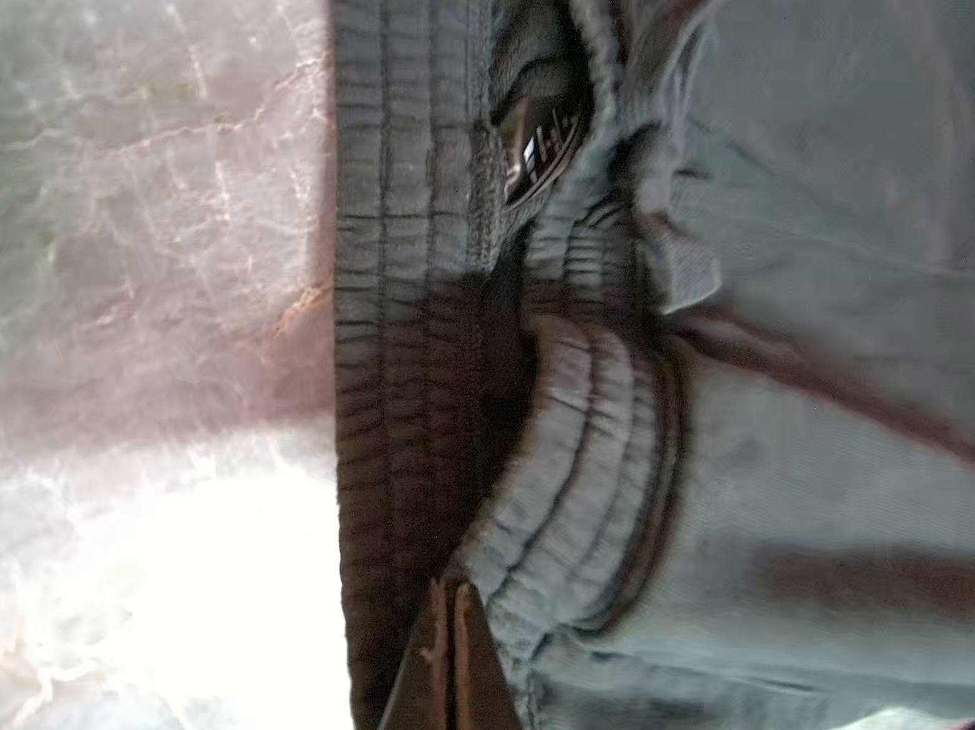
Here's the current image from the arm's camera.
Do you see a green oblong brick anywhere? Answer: no
Where in the image do you see the printed label, and how far from the camera (in mm)? If something is missing from the image, reply NOT_FOUND. Answer: column 542, row 154, 133 millimeters
Find the ribbed waistband. Give the pixel, then the depth in mm. If something is missing from the image, reply NOT_FOUND. Answer: column 405, row 259, 133 millimeters
